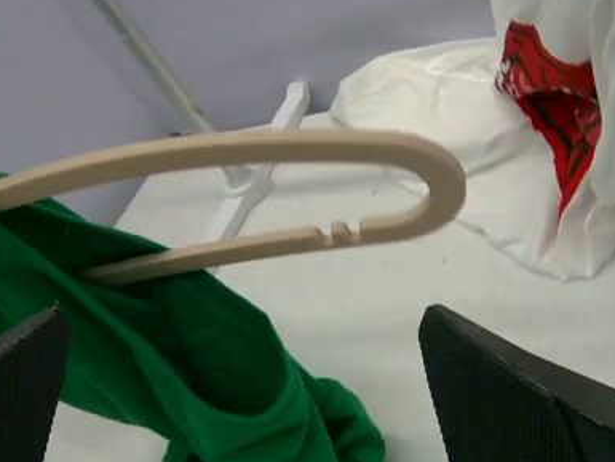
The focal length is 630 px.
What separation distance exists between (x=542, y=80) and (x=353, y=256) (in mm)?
254

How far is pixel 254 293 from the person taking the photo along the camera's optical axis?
674 mm

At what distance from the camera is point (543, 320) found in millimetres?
478

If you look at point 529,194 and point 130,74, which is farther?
point 130,74

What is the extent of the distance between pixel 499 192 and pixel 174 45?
568mm

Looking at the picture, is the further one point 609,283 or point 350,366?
point 350,366

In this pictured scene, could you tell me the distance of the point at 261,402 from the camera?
0.361m

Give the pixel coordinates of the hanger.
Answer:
(206, 151)

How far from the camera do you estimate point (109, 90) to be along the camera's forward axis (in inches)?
40.34

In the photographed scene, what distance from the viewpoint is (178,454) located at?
513 millimetres

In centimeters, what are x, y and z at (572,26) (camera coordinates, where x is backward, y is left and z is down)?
(-34.7, -14.1, -10.9)

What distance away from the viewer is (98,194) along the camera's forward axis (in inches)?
39.11

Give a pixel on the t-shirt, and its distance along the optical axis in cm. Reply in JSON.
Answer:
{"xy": [238, 446], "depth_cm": 34.9}

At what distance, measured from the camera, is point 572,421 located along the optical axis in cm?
8.8

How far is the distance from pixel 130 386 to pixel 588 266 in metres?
0.341

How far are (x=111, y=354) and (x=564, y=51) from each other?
312 millimetres

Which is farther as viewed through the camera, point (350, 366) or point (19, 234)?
point (350, 366)

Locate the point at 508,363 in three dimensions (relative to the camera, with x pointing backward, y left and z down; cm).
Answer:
(-11.0, -3.4, 2.3)

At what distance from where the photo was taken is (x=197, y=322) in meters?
0.348
